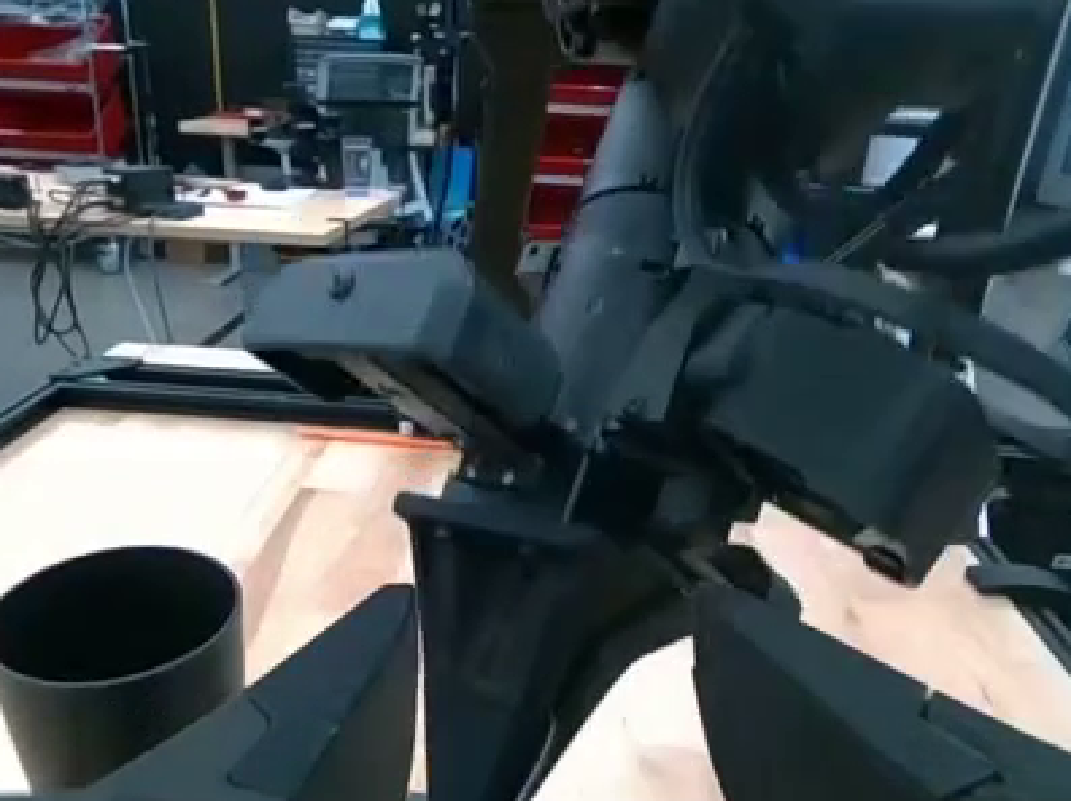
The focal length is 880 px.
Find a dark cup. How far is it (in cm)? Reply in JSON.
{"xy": [111, 635], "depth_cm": 30.7}
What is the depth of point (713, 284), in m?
0.19
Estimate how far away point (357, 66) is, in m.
3.43
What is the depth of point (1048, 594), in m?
0.55
